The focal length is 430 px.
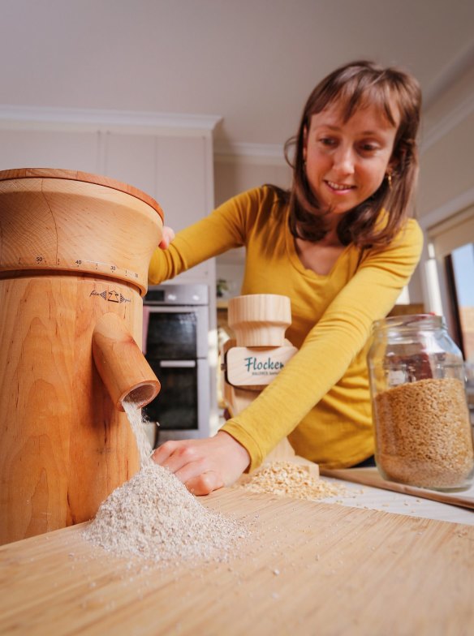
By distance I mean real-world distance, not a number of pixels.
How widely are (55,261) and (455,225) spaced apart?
9.18 feet

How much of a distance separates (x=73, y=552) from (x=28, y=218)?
231 mm

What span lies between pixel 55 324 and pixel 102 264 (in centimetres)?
6

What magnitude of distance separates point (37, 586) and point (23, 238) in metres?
0.22

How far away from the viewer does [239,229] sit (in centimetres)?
102

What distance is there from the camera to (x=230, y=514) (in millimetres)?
372

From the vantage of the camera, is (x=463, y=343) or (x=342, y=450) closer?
(x=342, y=450)

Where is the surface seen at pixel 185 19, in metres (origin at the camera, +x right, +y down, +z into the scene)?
(-0.24, -1.41, 2.02)

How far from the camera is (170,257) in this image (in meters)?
0.87

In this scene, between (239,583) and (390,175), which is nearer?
(239,583)

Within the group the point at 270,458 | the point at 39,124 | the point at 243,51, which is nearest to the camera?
the point at 270,458

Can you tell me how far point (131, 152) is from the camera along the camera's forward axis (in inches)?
109

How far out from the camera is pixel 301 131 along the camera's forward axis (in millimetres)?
941

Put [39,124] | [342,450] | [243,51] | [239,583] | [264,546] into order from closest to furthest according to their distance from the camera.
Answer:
[239,583] < [264,546] < [342,450] < [243,51] < [39,124]

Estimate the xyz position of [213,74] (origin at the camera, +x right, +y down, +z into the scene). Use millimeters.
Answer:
(-133, -1359, 2391)

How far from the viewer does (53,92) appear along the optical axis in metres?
2.51

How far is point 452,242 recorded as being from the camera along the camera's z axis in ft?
8.83

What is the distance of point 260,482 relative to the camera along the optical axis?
55 centimetres

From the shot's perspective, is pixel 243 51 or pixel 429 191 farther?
pixel 429 191

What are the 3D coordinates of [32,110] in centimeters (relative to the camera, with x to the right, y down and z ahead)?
(-127, -129, 266)

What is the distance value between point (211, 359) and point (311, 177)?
5.31ft

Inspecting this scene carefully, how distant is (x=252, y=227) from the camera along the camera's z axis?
1014 millimetres

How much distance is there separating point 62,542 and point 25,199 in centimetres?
24
